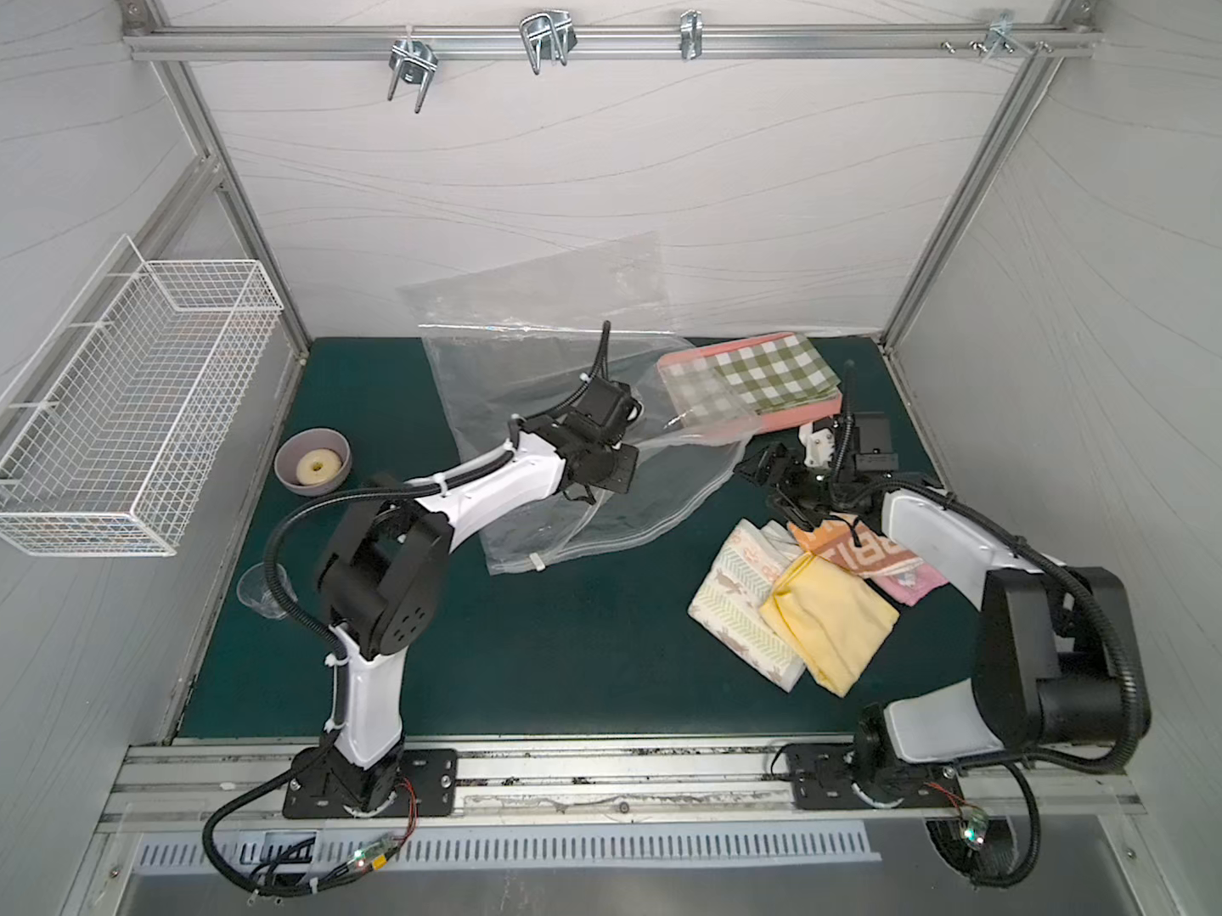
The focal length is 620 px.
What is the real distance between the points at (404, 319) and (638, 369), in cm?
47.3
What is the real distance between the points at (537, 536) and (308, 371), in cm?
58.7
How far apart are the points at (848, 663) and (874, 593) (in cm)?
11.5
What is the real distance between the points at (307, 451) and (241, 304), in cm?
34.6
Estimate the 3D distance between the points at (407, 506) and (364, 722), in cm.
23.0
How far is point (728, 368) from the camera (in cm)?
119.2
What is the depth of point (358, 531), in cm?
52.0
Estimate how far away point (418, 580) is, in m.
0.492
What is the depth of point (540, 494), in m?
0.646
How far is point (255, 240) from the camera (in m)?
1.054
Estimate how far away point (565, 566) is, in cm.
90.0
